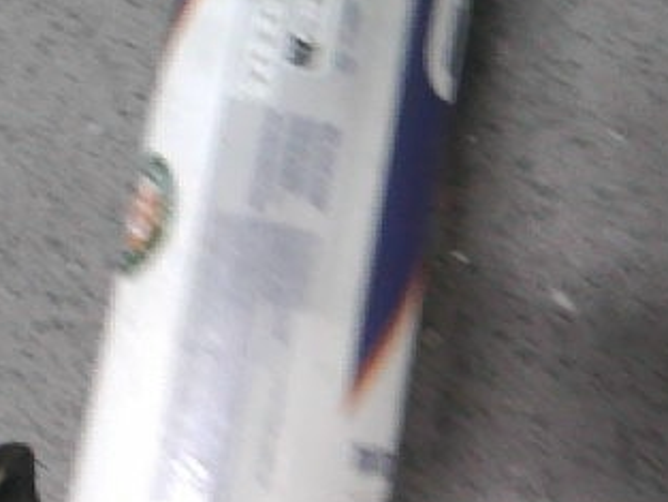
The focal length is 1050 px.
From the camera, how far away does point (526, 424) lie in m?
0.28

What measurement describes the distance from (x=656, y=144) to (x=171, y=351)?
14.6 centimetres

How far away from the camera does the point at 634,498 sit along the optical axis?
0.28m

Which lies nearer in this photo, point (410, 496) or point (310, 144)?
point (310, 144)

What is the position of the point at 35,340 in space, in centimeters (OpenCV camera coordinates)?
(-8.9, 2.7, 31.9)

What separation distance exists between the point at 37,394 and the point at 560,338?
15.3 centimetres

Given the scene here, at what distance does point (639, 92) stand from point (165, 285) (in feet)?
0.48

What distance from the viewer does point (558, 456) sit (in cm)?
28.1

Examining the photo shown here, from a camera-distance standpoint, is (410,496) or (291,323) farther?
(410,496)

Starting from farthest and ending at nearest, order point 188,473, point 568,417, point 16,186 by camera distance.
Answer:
point 16,186
point 568,417
point 188,473

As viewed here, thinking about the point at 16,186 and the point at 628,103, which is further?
the point at 16,186

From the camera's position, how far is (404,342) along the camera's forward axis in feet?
0.83

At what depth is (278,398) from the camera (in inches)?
9.25

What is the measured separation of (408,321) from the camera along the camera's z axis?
25.6 centimetres

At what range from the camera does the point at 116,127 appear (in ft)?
1.07

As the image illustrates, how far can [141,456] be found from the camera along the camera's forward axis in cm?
23.8

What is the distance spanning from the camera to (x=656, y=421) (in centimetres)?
27.7

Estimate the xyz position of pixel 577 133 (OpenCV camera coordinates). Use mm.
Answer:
(69, -34, 297)

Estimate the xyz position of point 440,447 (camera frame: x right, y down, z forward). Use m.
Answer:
(0.029, 0.054, 0.289)

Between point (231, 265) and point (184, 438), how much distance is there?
0.129 ft

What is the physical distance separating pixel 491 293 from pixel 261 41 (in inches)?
3.92

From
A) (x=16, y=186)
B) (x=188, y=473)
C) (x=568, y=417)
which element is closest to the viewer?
(x=188, y=473)

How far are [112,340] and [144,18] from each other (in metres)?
0.13
